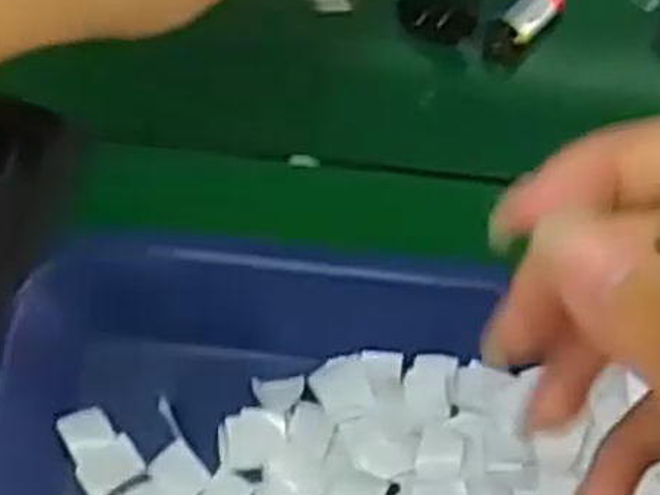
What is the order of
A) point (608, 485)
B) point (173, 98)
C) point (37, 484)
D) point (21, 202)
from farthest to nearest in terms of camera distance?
point (173, 98), point (37, 484), point (21, 202), point (608, 485)

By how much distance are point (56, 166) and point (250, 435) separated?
11.1 cm

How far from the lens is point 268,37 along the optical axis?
1.696 feet

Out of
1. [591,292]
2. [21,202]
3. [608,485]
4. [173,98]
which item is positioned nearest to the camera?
[591,292]

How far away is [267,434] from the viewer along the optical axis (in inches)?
13.87

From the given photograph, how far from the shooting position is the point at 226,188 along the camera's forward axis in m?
0.512

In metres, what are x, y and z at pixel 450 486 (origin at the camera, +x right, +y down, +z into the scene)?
(0.040, 0.080, 0.341)

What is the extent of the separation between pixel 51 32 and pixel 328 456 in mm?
168

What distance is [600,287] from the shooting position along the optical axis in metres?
0.186

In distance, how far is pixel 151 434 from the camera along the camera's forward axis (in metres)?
0.354

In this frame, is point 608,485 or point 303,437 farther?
point 303,437

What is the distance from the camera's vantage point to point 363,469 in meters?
0.346

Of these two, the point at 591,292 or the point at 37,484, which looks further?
the point at 37,484

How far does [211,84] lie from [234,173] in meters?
0.046

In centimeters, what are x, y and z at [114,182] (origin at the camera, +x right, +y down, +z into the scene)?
(-10.1, -3.1, 49.2)

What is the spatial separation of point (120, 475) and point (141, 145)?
0.204 metres

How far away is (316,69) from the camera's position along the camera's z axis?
524 millimetres

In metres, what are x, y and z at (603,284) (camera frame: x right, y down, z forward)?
(0.050, 0.007, 0.186)

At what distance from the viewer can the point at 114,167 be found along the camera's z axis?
494 mm

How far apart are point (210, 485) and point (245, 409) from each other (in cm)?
2.8

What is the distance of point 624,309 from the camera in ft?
0.611

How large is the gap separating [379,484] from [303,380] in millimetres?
45

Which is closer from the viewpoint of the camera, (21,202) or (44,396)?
(21,202)
